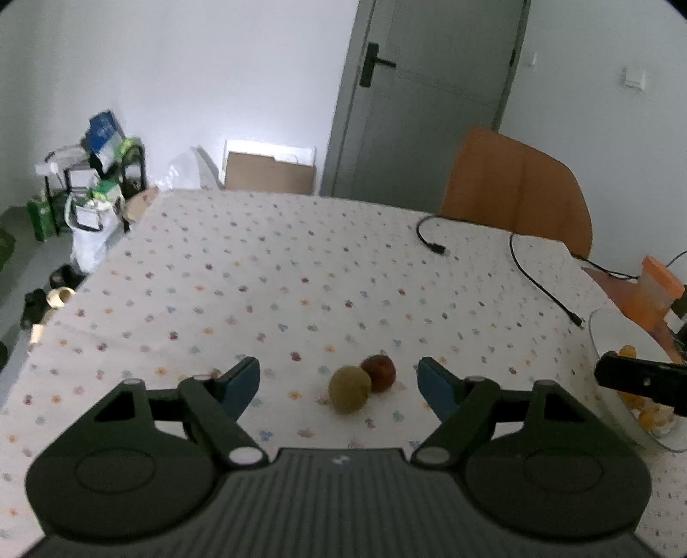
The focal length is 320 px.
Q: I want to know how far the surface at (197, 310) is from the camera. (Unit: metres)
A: Estimated at 0.227 metres.
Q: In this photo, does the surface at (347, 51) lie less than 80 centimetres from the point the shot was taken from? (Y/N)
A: N.
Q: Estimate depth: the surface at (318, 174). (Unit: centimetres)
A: It's about 156.7 centimetres away.
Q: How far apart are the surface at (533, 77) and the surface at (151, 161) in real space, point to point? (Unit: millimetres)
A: That's roughly 2022 millimetres.
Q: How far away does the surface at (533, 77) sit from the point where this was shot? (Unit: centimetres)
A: Somewhere near 110.8 centimetres.
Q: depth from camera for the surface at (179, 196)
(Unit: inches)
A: I'd say 14.8 inches.
